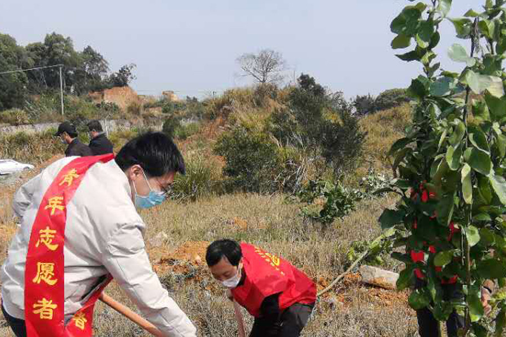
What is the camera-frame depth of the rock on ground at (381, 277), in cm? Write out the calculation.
Edges: (358, 273), (397, 281)
Actual size parallel to the image plane ≈ 37.6 cm
Size in pixels = sqrt((397 - 358)^2 + (281 - 273)^2) = 40 px
Focal length ≈ 520 px
Depth = focal length * actual size / size in pixels = 520 * 37.6 / 40 = 488.8 cm
